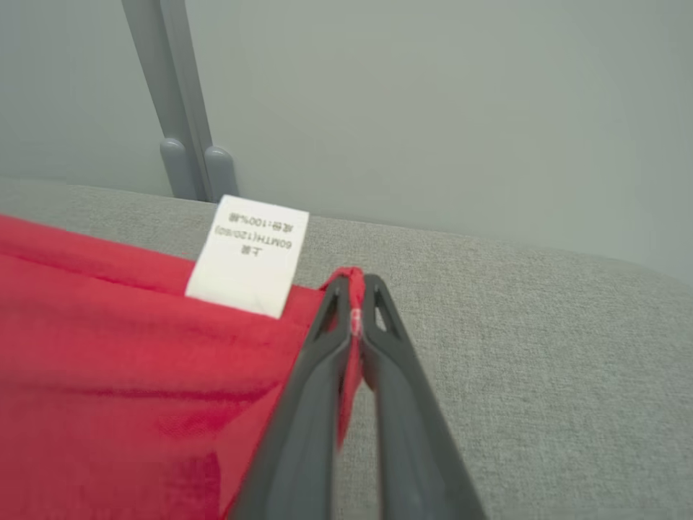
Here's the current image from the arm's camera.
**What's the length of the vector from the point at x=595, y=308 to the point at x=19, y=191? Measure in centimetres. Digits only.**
41.5

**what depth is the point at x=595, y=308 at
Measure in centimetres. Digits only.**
23.0

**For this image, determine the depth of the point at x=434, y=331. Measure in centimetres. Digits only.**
19.7

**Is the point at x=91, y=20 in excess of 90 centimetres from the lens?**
no

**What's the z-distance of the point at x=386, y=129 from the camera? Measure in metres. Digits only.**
0.469

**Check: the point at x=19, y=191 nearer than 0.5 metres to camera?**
yes

